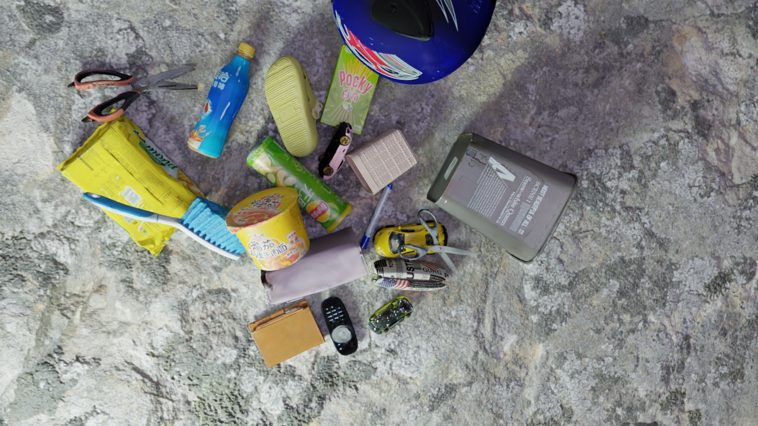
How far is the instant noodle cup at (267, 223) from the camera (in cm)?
100.1
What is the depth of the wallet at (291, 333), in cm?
113.0
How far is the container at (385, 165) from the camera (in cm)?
107.2
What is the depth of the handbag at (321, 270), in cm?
105.7
